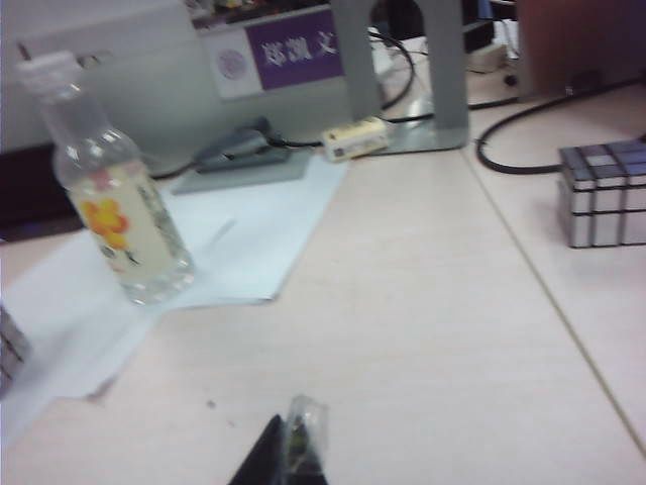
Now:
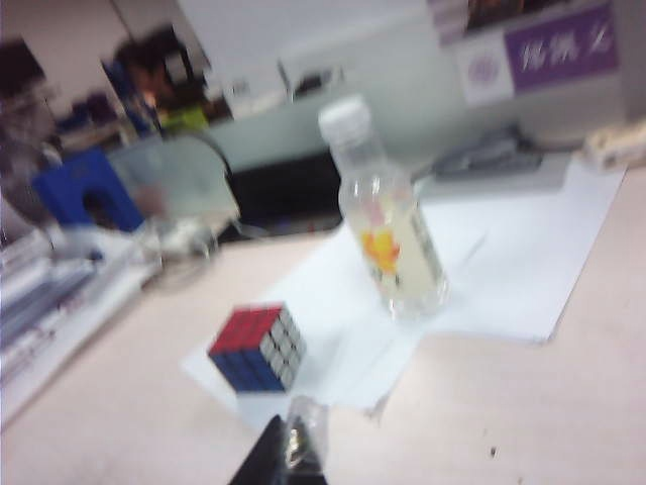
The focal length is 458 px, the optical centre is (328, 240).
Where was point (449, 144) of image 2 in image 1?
[209, 138]
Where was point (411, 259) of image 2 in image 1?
[143, 233]
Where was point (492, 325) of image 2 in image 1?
[228, 295]
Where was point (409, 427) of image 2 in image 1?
[133, 402]
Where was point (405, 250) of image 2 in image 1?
[135, 222]
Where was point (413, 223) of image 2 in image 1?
[141, 192]
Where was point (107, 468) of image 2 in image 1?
out of view
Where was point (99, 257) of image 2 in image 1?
out of view
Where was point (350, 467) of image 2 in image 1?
[62, 456]
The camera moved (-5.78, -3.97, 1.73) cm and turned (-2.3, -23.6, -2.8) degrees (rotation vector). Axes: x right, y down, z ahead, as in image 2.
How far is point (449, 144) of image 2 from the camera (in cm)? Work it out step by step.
Same point in image 1: (209, 138)
Lens distortion: small
With the camera's turn undone = (209, 138) rotated by (2.3, 23.6, 2.8) degrees = (406, 119)
Shift in x = 406 - 449 = -43 px
Pixels from centre = 406 - 328 = 78 px
Depth = (focal length · move right - pixels from centre · move ahead) / shift = (458 · (-5.78) - 78 · 1.73) / (-43) = (-2647.24 - 134.94) / (-43) = -2782.18 / (-43) = 64.7 cm
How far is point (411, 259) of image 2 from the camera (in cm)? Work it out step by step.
Same point in image 1: (143, 233)
Lens distortion: small
With the camera's turn undone = (143, 233) rotated by (2.3, 23.6, 2.8) degrees = (342, 212)
Shift in x = 342 - 411 = -69 px
Pixels from centre = 342 - 328 = 14 px
Depth = (focal length · move right - pixels from centre · move ahead) / shift = (458 · (-5.78) - 14 · 1.73) / (-69) = (-2647.24 - 24.22) / (-69) = -2671.46 / (-69) = 38.7 cm
